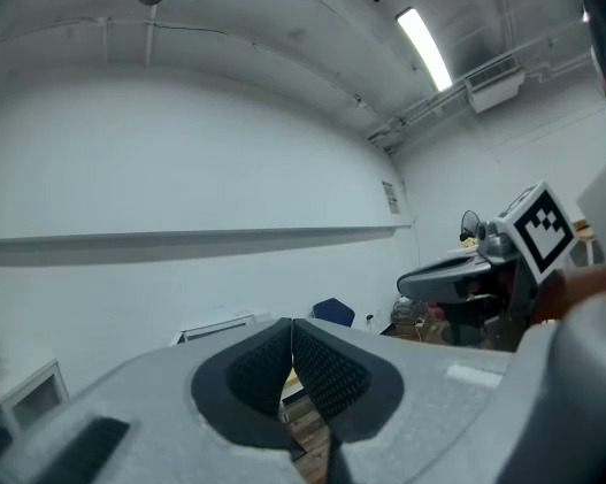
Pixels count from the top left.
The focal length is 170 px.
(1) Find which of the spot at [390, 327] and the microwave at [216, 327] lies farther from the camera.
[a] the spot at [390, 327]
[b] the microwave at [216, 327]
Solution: [a]
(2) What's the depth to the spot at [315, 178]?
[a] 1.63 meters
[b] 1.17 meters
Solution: [a]
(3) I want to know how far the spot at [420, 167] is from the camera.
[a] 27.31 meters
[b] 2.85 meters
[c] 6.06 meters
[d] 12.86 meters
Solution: [b]
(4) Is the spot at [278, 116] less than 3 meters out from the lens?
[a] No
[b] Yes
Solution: [b]
